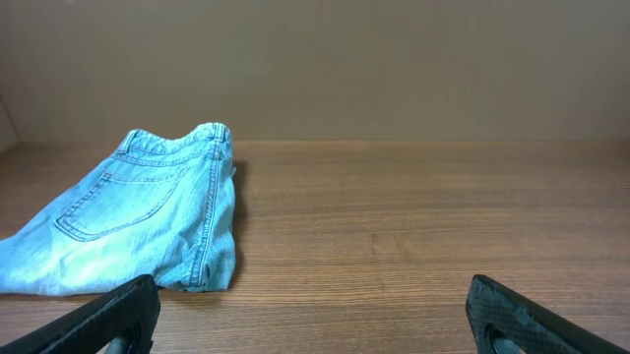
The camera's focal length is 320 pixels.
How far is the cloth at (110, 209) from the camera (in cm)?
36.5
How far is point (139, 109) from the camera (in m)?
0.587
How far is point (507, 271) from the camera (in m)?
0.335
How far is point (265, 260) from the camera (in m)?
0.346
